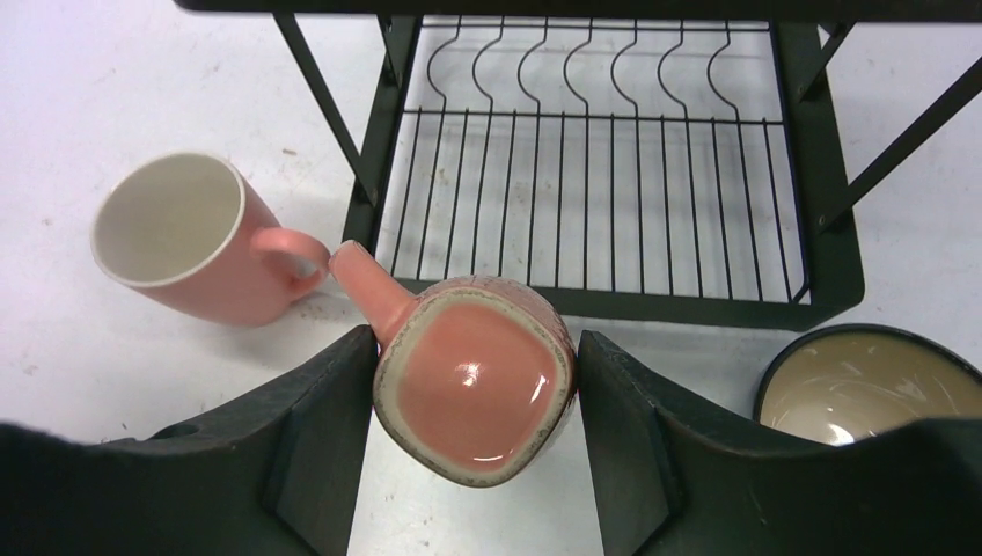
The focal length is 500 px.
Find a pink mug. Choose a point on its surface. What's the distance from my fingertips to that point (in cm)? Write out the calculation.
Where the fingertips would meet: at (477, 339), depth ≈ 14.9 cm
Pink mug: at (192, 243), depth ≈ 30.4 cm
Forward = object depth − fingertip depth = 30.4 − 14.9 = 15.5 cm
Right of the fingertips ≈ -17.7 cm
Down from the fingertips ≈ -3.9 cm
Distance = √(forward² + right² + down²) = √(15.5² + (-17.7)² + (-3.9)²) = 23.8 cm
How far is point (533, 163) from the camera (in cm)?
37.3
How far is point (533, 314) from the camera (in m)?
0.131
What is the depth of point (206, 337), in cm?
34.1
